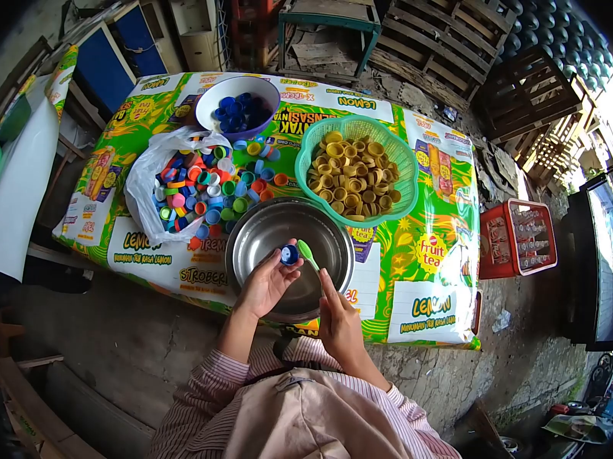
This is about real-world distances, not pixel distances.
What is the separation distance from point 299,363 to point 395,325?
0.244 metres

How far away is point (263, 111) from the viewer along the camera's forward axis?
1.833 feet

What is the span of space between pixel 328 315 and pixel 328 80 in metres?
1.967

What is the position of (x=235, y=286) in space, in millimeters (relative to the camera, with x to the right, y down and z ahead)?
(-126, 100, 396)

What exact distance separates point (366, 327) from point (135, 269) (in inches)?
21.30

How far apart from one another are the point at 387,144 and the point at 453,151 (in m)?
0.285

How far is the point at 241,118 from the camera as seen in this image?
1.753 feet

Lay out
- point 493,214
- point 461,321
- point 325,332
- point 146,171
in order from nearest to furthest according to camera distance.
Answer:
point 325,332 < point 146,171 < point 461,321 < point 493,214

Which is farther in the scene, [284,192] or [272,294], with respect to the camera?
[284,192]

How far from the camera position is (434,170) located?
1.901ft

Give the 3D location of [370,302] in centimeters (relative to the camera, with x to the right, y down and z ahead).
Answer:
(13.7, 15.4, 47.1)

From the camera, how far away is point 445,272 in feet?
1.629

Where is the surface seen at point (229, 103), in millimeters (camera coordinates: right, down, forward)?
(-200, -338, 538)

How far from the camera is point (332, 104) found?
60.1 centimetres

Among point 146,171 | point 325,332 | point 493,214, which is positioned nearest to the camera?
point 325,332

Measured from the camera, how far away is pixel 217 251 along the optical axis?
47.6 centimetres

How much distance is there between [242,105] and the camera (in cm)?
54.7

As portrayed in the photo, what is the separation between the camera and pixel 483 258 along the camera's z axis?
73.5 cm

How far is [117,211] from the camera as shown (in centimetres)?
47.0

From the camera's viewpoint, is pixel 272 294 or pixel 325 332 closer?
pixel 325 332

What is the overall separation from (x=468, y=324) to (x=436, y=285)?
166 mm

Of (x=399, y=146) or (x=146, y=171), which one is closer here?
(x=146, y=171)

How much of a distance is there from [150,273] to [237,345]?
0.965ft
